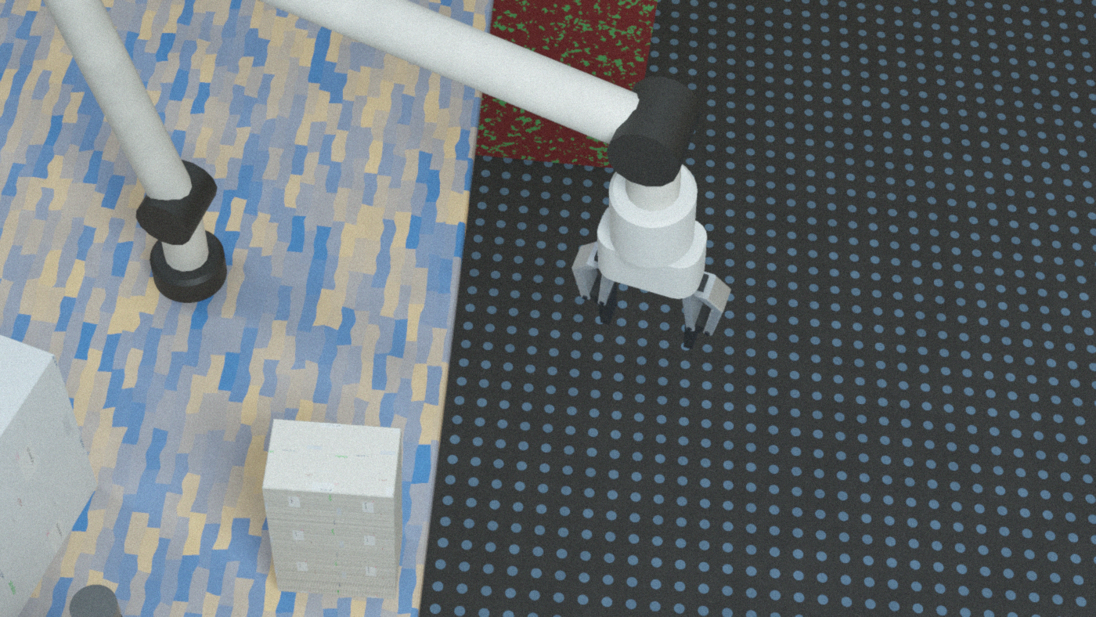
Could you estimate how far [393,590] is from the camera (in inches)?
54.55

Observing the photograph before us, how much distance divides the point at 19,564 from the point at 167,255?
0.326 m

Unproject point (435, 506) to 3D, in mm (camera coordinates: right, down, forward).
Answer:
(-148, 262, 2184)

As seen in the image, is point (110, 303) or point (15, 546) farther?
point (110, 303)

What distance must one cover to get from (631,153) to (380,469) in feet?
1.044

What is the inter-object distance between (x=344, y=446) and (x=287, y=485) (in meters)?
0.053

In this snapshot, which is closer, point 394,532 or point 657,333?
point 394,532

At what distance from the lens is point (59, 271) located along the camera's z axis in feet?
5.138

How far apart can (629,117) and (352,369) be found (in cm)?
49.1

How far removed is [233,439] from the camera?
1477mm

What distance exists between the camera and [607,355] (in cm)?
233.8

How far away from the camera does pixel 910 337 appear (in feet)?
7.846

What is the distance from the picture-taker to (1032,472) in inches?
89.63

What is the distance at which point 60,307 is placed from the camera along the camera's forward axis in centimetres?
154.3

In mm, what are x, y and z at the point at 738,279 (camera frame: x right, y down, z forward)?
(280, -43, 2429)

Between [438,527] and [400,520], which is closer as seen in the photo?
[400,520]

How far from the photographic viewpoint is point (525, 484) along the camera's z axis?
2.213m
